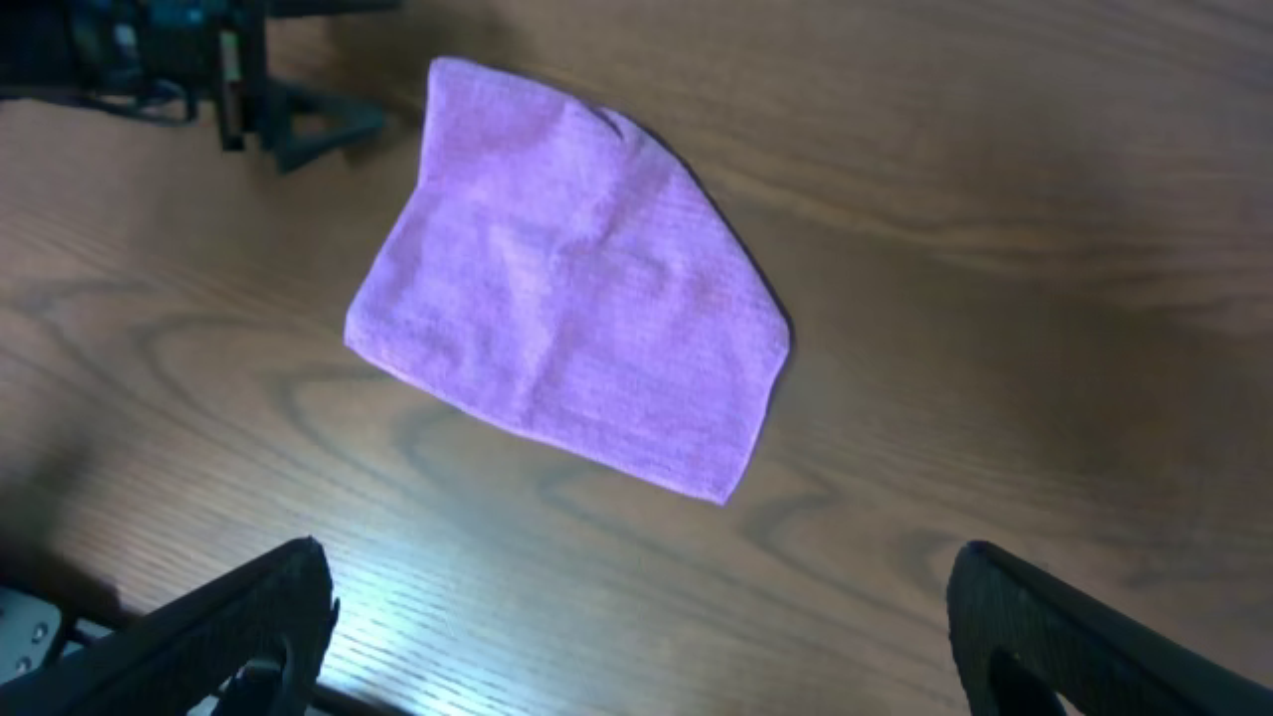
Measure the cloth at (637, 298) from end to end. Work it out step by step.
Physical size ~ 28.0 cm
Edges: (403, 213), (786, 352)
Size in the image = sqrt((786 - 403)**2 + (352 - 213)**2) = 407 px
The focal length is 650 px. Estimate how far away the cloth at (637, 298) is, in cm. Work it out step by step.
Distance = focal length * physical size / size in the image = 650 * 28.0 / 407 = 44.7 cm
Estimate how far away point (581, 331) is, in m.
0.43
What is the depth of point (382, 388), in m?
0.44
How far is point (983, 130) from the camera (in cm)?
46.3
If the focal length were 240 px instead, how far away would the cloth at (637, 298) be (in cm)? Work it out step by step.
Distance = focal length * physical size / size in the image = 240 * 28.0 / 407 = 16.5 cm
